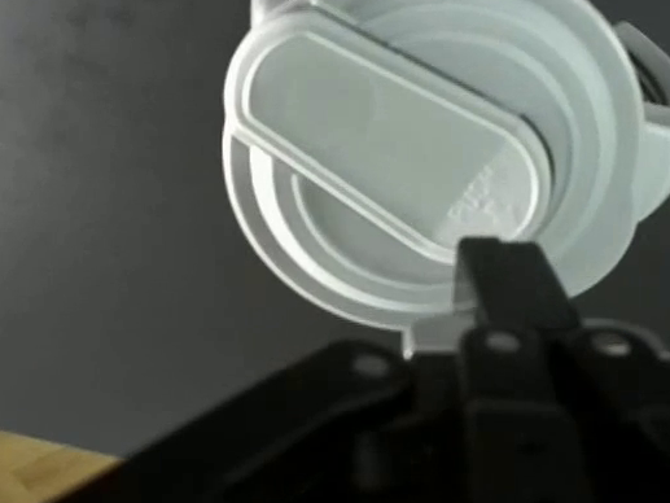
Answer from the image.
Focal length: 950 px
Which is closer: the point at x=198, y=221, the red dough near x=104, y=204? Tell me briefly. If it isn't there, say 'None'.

None

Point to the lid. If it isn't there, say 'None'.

x=393, y=127

